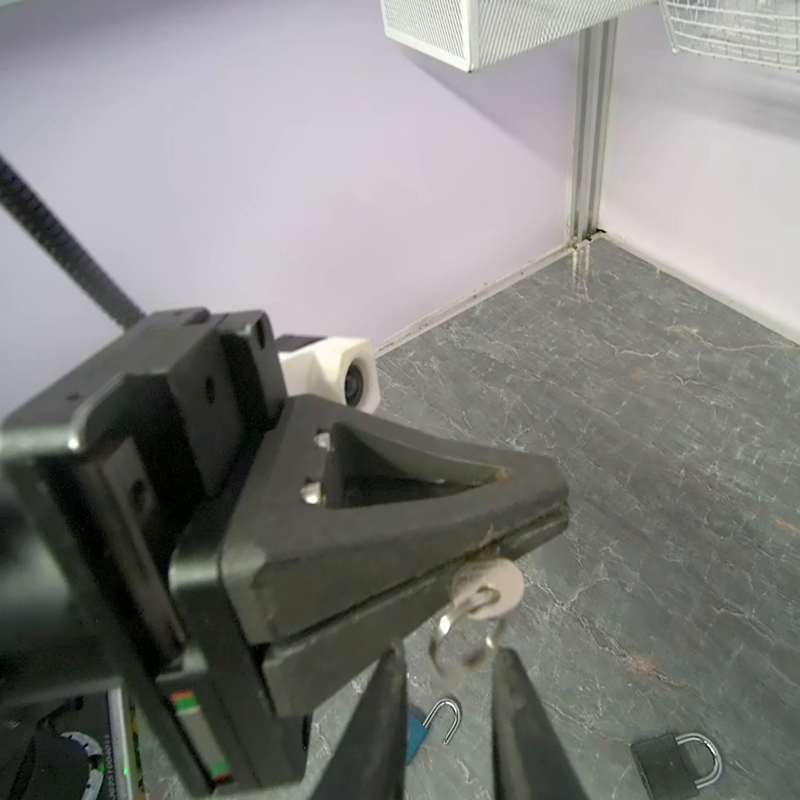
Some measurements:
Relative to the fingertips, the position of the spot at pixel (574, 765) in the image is lower.
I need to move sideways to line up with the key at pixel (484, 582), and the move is 10 mm to the right.
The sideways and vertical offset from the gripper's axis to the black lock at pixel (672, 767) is 142 mm to the right and 235 mm down.
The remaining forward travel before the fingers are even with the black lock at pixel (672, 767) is 106 mm.
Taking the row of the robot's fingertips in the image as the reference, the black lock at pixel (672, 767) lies below it.
